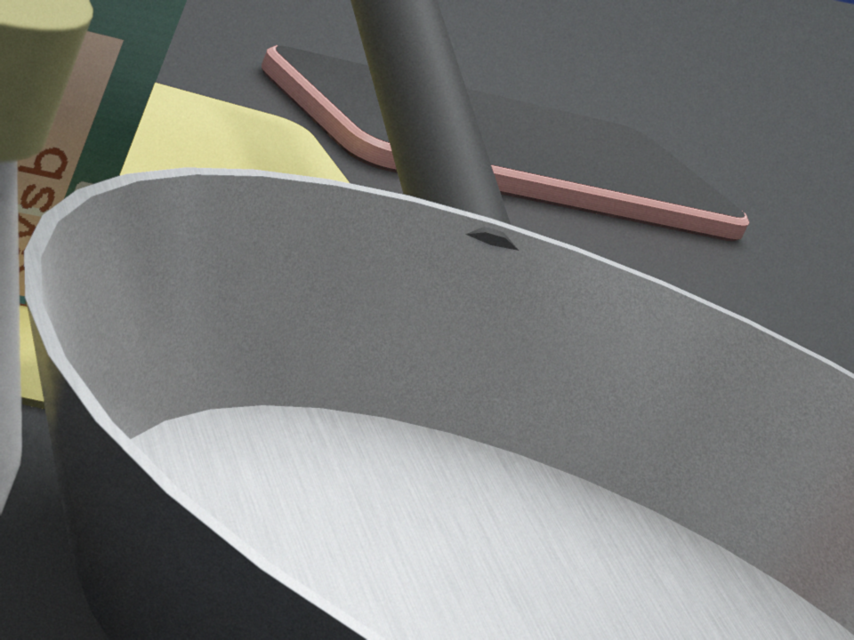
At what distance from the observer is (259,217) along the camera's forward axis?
549 mm

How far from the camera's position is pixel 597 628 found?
0.51 meters

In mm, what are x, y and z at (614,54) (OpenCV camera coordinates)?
(72, -103, 1026)

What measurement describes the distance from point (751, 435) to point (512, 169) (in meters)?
0.22

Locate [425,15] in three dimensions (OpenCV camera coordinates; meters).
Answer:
(0.000, -0.076, 0.664)

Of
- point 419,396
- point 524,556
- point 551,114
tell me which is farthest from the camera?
point 551,114

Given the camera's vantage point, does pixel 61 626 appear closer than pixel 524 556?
Yes

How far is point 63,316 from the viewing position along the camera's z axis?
18.57 inches

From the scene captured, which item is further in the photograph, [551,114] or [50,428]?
[551,114]

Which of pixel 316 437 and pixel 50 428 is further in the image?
pixel 316 437

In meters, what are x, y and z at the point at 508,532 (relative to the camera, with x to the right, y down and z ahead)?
(0.017, 0.043, 0.539)

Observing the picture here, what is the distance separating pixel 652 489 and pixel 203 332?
11.2cm

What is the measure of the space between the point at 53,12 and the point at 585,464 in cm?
35.9

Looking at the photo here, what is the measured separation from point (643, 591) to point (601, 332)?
0.238ft

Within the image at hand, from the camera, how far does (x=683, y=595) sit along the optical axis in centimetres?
54.5

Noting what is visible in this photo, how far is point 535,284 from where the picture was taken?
58.6 cm

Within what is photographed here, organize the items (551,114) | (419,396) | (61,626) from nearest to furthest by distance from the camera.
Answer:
(61,626) → (419,396) → (551,114)

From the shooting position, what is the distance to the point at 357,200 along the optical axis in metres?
0.57

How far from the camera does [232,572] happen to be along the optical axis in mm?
388

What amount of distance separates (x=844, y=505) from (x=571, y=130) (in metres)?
0.30

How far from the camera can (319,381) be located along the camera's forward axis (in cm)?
56.0

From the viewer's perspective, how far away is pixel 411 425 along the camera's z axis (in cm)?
57.1

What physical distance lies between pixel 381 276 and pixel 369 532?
0.254ft
